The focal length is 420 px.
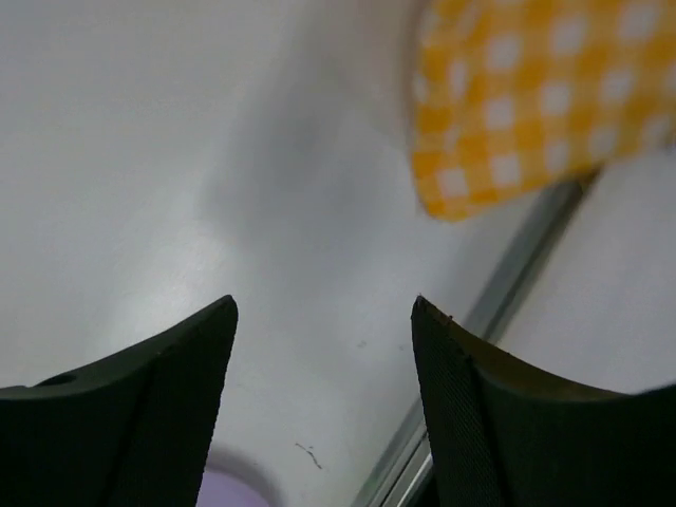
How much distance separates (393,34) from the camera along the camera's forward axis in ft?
1.169

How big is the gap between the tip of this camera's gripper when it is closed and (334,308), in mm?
247

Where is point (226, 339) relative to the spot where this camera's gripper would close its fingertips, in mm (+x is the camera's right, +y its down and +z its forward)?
(-31, 11, -11)

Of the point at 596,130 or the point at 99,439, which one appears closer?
the point at 99,439

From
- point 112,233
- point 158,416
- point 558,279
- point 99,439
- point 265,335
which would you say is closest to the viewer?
point 99,439

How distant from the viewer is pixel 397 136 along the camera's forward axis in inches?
14.68

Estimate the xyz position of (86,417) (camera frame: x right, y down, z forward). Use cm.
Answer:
(-3.8, 2.4, 6.2)

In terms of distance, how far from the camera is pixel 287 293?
0.383m

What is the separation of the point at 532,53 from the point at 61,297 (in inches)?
18.12

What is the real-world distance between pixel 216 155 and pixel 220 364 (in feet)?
0.844

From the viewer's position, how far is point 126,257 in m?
0.351

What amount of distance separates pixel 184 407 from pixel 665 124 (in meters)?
0.515

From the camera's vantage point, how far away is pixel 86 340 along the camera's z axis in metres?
0.356

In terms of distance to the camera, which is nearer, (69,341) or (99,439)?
(99,439)

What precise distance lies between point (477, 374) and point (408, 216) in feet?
1.046

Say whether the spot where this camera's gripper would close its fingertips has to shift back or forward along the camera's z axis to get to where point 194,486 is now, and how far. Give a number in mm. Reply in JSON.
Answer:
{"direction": "back", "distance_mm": 40}

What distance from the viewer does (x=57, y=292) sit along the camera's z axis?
345 mm

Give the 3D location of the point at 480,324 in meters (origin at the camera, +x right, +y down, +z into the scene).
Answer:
(0.147, 0.070, 0.429)

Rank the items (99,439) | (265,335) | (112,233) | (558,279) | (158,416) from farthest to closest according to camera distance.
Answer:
(558,279)
(265,335)
(112,233)
(158,416)
(99,439)

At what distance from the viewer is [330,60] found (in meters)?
0.351

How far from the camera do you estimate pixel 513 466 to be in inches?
2.47

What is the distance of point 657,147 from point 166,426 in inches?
20.61

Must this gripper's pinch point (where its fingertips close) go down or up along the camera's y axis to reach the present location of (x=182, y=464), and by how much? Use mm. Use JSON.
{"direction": "down", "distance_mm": 33}

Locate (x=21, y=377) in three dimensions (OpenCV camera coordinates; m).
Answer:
(-0.271, 0.103, 0.352)

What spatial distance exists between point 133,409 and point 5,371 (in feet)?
1.221

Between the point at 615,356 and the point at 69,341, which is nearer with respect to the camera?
the point at 69,341

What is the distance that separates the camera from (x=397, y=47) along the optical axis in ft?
1.178
